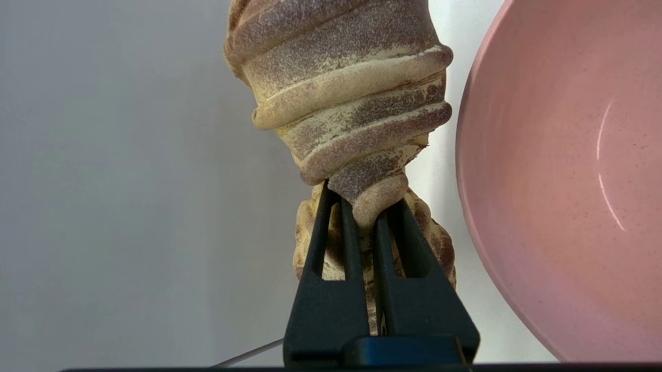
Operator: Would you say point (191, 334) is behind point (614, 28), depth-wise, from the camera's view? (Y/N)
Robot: Y.
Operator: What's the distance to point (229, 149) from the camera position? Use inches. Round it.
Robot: 13 inches.
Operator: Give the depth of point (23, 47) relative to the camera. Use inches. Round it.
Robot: 10 inches.
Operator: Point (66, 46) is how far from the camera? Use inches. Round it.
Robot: 11 inches.
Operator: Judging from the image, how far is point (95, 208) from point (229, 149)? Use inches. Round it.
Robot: 5 inches.
